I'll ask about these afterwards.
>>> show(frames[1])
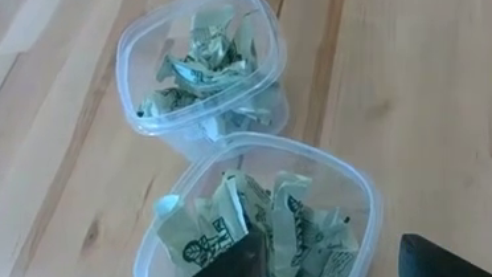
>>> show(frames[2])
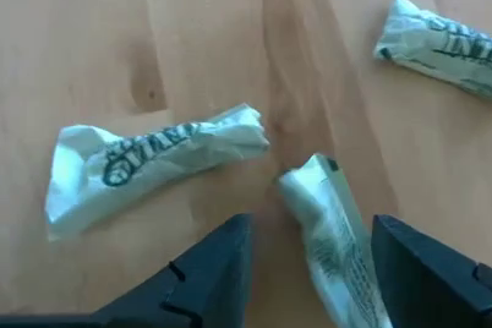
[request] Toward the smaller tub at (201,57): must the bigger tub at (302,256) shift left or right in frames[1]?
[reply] Left.
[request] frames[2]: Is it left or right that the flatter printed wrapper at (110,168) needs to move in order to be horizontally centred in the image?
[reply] Right.
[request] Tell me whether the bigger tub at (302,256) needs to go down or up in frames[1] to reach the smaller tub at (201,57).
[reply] Up.
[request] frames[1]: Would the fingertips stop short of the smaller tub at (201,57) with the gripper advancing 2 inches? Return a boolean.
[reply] True
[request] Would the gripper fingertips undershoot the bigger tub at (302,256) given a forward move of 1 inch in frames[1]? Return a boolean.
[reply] True
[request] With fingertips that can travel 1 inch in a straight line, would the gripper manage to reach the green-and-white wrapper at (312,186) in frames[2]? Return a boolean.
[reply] True
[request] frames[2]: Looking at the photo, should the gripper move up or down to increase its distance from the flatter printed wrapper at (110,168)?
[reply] Down.
